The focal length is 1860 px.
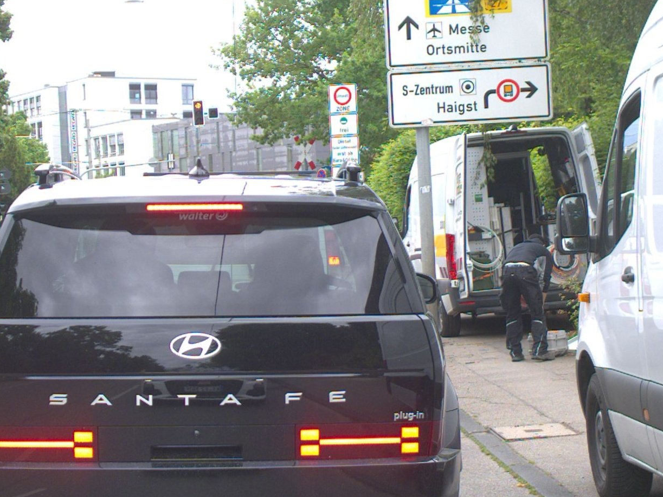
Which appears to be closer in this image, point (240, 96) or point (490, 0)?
point (490, 0)

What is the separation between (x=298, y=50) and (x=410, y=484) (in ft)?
190

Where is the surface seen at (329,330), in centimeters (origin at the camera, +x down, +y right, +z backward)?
(27, -1, -610)

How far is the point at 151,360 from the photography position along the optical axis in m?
6.00

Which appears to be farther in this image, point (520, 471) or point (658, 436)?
point (520, 471)

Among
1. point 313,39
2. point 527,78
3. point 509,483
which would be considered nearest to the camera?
point 509,483

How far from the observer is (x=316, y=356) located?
6.03m

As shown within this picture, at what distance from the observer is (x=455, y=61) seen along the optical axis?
2299 cm

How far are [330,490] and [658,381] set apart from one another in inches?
112

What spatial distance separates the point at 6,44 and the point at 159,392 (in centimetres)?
5457

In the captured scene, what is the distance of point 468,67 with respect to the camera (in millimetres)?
22972

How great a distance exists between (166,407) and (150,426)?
8 centimetres

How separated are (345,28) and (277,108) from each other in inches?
164

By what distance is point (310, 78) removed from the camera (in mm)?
62443

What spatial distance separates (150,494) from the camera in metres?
5.99

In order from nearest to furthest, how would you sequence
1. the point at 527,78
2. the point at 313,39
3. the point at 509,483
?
the point at 509,483 < the point at 527,78 < the point at 313,39

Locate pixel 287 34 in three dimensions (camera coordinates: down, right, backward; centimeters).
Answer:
(-737, -153, -6449)

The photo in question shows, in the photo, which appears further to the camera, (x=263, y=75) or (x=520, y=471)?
(x=263, y=75)

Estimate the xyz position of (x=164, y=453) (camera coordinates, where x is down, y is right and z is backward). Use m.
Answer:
(0.67, -0.55, -6.05)

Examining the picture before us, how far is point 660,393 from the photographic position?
8398 millimetres

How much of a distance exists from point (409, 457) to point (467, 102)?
17.1 metres

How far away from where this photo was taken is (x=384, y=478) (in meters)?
6.14

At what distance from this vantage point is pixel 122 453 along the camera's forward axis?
19.6 ft
